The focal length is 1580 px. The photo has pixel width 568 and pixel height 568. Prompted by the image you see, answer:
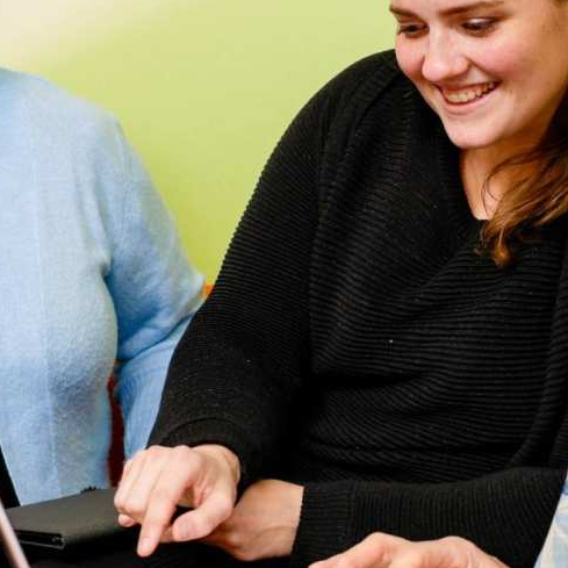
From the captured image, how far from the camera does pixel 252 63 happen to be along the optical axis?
2.40 m

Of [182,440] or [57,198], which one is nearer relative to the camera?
[182,440]

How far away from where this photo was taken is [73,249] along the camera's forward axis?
6.85ft

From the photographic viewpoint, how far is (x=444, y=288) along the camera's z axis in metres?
1.59

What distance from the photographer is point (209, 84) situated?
2.43 metres

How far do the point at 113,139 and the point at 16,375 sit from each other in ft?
1.25

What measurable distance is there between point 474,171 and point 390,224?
107 millimetres

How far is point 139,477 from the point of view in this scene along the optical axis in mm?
1472

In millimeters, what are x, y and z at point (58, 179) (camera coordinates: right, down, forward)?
(-301, -140, 2105)

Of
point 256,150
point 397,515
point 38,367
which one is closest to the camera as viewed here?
point 397,515

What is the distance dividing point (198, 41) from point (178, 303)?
0.46m

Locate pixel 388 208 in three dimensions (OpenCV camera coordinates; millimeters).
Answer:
(109, -79, 1650)

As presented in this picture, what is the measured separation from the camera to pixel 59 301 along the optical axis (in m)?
2.05

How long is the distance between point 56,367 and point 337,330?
0.53 m

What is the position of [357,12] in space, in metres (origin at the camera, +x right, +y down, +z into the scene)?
(0.11, -0.40, 2.33)

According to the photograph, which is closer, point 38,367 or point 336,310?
point 336,310

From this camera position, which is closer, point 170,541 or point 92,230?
point 170,541

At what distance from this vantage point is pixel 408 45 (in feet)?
5.25

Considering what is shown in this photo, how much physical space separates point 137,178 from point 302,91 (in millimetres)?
325

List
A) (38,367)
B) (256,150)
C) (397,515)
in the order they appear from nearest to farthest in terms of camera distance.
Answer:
(397,515)
(38,367)
(256,150)

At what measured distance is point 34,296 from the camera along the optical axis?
2031 mm

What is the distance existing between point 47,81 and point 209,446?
0.83m

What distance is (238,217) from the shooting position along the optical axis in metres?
2.46
